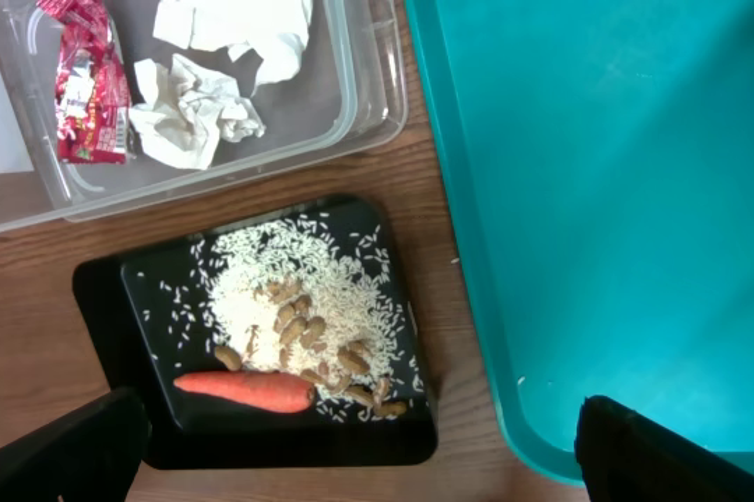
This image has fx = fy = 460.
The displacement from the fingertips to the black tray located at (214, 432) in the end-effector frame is 13.3 centimeters left, 25.1 centimeters down and 22.0 centimeters forward.
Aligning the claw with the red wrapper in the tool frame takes 19.8 centimeters left and 2.6 centimeters up.
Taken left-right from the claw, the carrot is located 6.3 centimeters left.
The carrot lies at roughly 34.5 centimeters from the camera.
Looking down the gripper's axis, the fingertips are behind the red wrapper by 27.3 centimeters.
